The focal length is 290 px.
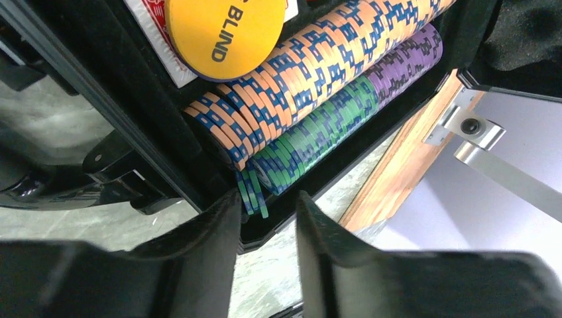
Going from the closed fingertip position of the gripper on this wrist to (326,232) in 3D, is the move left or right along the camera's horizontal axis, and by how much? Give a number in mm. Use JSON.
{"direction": "right", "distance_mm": 21}

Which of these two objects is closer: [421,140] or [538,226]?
[421,140]

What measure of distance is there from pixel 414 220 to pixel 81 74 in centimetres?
73.2

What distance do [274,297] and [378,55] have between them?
0.402m

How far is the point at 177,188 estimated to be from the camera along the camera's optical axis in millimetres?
113

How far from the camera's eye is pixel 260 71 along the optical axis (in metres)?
0.128

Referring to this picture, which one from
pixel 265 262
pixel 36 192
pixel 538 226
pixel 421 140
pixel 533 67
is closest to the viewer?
pixel 36 192

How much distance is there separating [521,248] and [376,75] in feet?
1.957

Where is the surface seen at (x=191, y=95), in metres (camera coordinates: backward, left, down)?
(-0.122, 0.038, -0.028)

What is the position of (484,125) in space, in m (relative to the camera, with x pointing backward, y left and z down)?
(-0.388, -0.279, -0.048)

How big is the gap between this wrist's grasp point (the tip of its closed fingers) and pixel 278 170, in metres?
0.018

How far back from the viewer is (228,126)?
0.121m

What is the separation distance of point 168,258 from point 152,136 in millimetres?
49

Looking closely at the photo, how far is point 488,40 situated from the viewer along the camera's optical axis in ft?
0.691

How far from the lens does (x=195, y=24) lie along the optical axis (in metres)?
0.096

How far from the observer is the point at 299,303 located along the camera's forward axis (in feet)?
1.862

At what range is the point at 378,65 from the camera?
7.20 inches

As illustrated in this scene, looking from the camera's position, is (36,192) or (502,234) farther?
(502,234)

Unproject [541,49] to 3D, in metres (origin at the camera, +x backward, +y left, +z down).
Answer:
(-0.201, -0.185, -0.079)

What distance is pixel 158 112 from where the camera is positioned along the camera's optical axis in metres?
0.098

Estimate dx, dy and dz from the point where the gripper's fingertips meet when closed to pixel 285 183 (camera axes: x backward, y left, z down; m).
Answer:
(-0.018, -0.009, -0.004)

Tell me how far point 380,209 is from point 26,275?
51.0 cm

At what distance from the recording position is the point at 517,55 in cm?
21.0

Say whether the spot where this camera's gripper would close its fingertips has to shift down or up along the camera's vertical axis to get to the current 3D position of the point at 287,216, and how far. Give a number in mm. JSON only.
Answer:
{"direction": "down", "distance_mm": 20}

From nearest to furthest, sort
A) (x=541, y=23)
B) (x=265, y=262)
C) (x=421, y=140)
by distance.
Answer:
1. (x=541, y=23)
2. (x=265, y=262)
3. (x=421, y=140)

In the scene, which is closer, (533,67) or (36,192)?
(36,192)

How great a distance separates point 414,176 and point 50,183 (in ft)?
1.721
